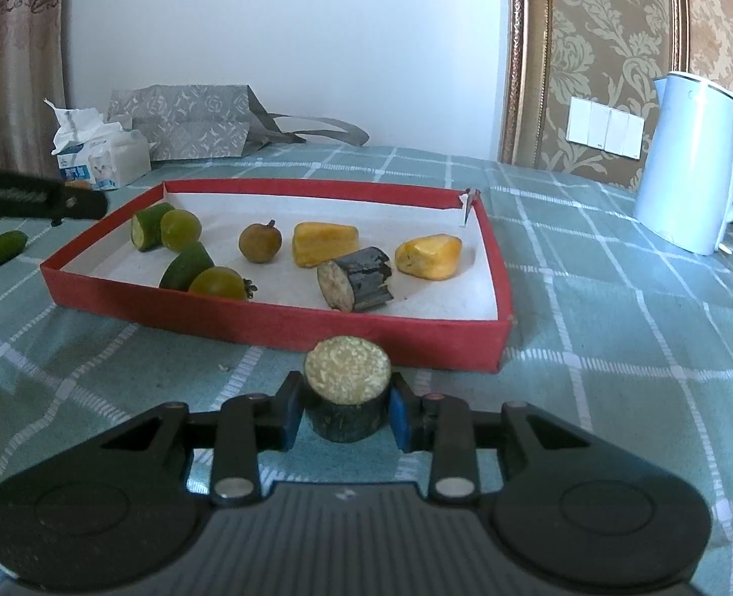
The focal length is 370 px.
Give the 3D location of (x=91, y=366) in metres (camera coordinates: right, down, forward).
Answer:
(-0.158, 0.041, 0.173)

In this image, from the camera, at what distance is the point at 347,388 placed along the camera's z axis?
124 millimetres

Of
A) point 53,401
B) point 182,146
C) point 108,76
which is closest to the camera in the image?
point 53,401

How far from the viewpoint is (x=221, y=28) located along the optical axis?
0.669 meters

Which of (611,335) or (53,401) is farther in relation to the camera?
(611,335)

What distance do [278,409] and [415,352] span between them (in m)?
0.097

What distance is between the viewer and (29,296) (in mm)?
223

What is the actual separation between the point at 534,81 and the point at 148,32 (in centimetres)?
93.7

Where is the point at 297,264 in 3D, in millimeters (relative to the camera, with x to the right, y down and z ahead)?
(-49, -24, 266)

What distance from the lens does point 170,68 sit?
2.414ft

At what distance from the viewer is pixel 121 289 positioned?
187 mm

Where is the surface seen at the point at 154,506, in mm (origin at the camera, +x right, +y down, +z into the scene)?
(-33, 33, 46)

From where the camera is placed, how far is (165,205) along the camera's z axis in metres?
0.288

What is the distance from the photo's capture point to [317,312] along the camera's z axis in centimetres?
17.6

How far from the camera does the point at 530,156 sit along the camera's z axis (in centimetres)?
63.5

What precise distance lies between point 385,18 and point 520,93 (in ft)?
1.047

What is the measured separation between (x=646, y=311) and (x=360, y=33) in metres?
0.732

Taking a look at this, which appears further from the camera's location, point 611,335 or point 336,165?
point 336,165

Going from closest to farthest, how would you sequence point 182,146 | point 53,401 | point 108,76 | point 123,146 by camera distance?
point 53,401 < point 123,146 < point 182,146 < point 108,76

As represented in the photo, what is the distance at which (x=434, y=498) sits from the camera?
5.8 cm

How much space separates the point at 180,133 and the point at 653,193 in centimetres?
71.4

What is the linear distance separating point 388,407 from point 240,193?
28.8 centimetres

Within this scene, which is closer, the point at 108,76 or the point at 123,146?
the point at 123,146
